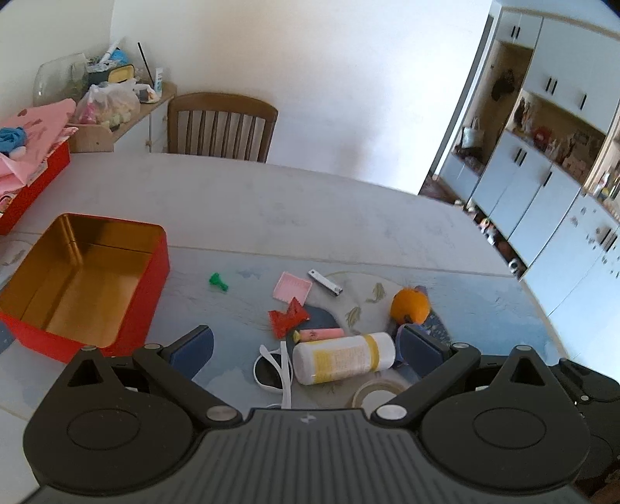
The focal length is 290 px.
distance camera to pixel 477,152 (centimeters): 264
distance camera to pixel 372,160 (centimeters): 135
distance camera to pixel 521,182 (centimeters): 186
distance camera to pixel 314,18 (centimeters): 85
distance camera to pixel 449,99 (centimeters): 113
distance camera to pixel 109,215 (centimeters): 40
